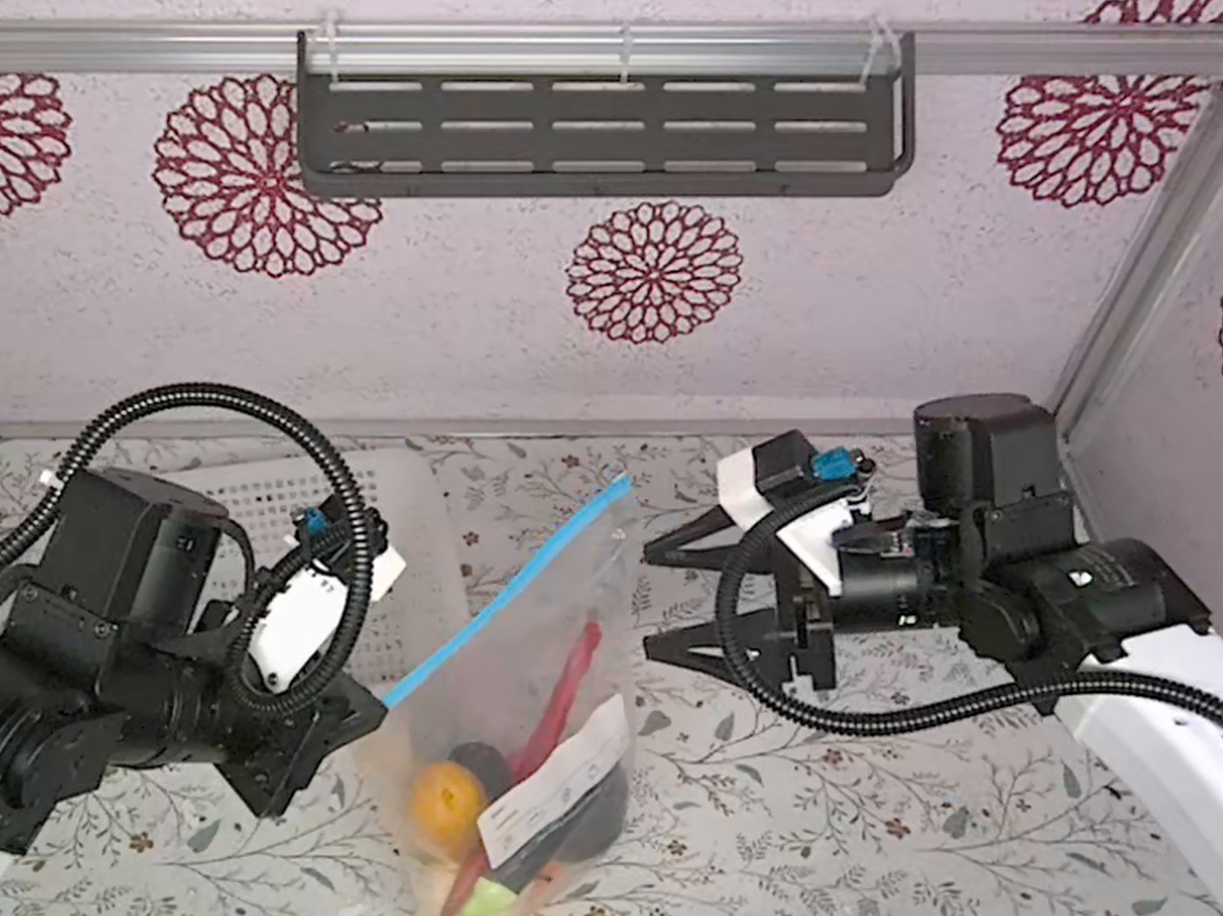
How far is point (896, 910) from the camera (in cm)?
91.0
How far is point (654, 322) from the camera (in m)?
1.200
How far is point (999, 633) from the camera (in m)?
0.556
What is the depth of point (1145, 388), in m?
1.168
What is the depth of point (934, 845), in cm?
94.6
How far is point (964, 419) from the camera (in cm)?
59.3
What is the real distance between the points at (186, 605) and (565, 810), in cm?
38.9
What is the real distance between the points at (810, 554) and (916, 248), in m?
0.644
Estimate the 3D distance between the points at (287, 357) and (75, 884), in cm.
55.1
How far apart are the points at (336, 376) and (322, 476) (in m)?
0.778
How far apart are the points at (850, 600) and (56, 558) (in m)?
0.402
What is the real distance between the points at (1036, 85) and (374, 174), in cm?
56.9
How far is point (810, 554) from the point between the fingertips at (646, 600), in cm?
11.1
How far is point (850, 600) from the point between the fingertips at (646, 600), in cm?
11.5
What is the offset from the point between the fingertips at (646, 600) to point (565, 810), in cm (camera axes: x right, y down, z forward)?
-3.6, 14.9, 11.6
